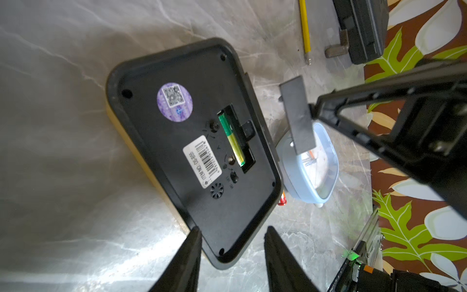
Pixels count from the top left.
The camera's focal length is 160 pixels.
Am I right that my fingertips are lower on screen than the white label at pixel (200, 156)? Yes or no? yes
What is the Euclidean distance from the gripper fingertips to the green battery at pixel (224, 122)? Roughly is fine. about 3 inches
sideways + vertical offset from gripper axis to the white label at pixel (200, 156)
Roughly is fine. left by 1 inch and up by 1 inch
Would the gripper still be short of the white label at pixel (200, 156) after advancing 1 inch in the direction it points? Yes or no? yes
